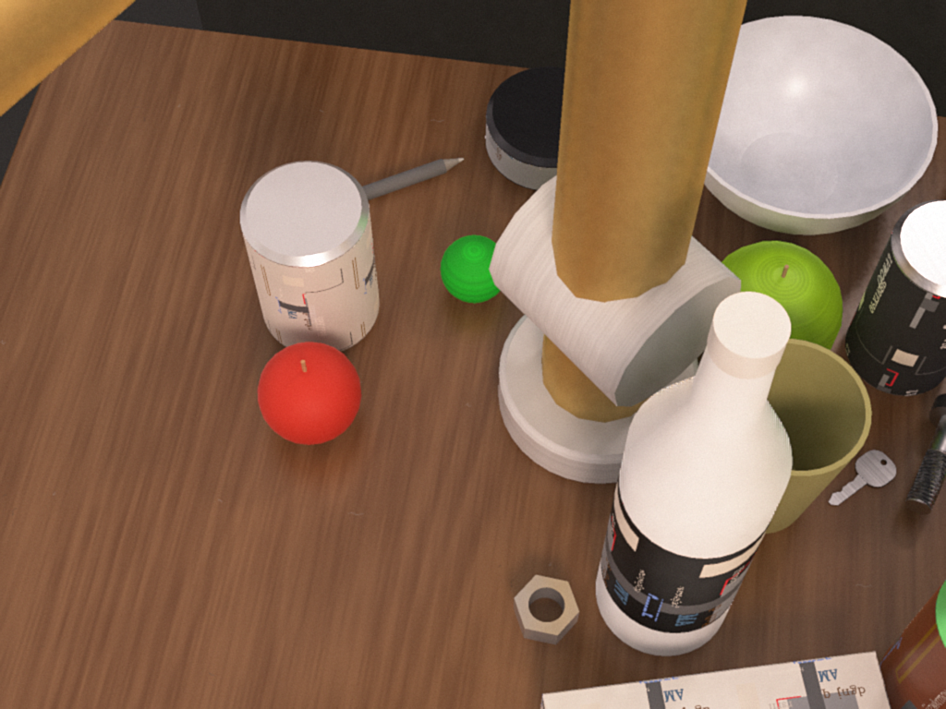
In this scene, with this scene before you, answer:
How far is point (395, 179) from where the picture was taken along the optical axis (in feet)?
3.094

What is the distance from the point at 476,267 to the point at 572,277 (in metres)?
0.170

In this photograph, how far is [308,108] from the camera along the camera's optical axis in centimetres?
98.5

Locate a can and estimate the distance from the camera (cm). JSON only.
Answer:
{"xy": [311, 254], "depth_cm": 79.4}

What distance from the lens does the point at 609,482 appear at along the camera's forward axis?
2.759 ft

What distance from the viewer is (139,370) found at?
88.3 centimetres

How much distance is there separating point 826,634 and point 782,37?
0.400 metres

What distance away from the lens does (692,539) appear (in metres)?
0.646

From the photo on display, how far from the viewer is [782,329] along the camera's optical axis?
0.549m

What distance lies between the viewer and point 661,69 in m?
0.557

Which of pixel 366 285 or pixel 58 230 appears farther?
pixel 58 230

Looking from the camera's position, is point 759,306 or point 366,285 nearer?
point 759,306

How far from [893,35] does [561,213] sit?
710mm

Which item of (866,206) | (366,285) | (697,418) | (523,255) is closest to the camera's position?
(697,418)

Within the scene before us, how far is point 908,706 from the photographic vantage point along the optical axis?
0.744 m

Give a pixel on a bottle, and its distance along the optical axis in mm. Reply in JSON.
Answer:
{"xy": [697, 486], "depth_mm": 619}

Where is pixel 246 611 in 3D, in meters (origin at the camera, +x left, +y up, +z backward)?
(0.129, -0.146, -0.807)

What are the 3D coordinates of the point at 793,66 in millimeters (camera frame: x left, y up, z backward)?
(-217, 196, -962)

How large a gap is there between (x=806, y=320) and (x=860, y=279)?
0.378 feet
